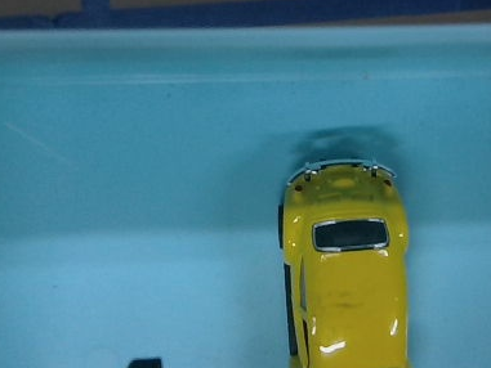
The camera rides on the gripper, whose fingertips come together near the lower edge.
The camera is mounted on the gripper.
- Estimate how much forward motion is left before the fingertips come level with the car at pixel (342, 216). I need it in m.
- 0.041 m
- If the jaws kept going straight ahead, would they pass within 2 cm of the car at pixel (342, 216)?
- no
